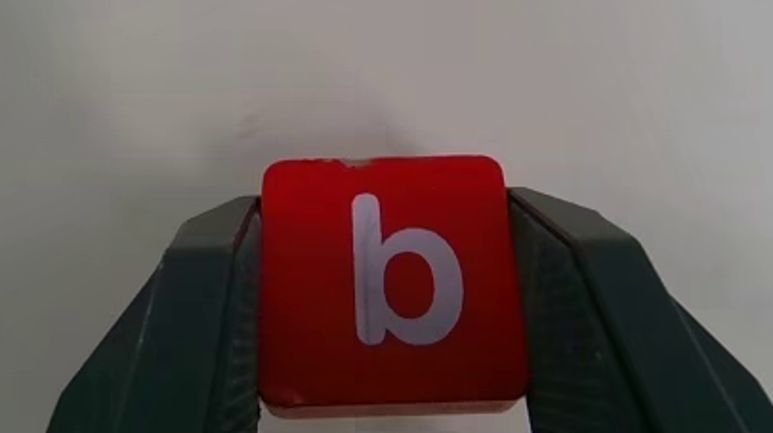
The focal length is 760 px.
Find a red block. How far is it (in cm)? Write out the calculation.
Location: (390, 290)
Edge pixels: (387, 158), (394, 410)
Size in pixels = sqrt((394 - 387)^2 + (410 - 158)^2) = 252 px
Real size ≈ 3.1 cm
Distance from the camera = focal length * real size / size in pixels = 760 * 3.1 / 252 = 9.3 cm
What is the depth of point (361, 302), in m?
0.090
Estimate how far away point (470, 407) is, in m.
0.089
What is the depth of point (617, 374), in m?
0.063
